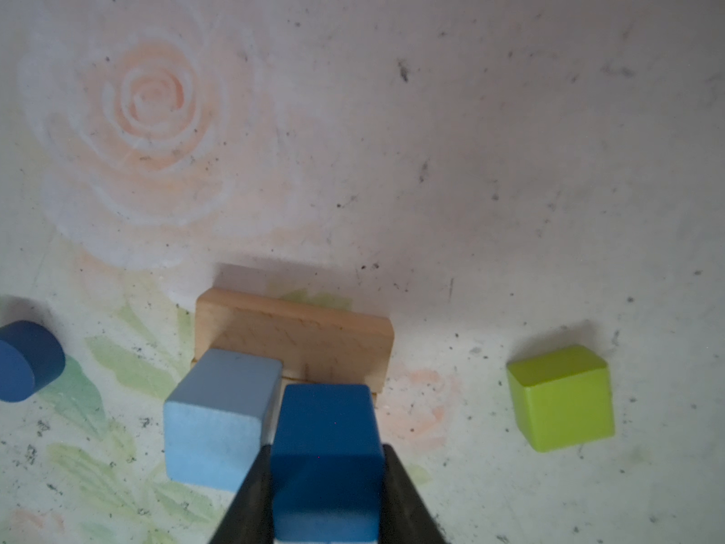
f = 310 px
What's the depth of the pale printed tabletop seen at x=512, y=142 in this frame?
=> 11.4 centimetres
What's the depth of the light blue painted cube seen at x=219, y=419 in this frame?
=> 8.3 centimetres
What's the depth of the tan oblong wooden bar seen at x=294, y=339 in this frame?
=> 11.1 centimetres
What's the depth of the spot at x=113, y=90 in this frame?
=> 10.1 centimetres
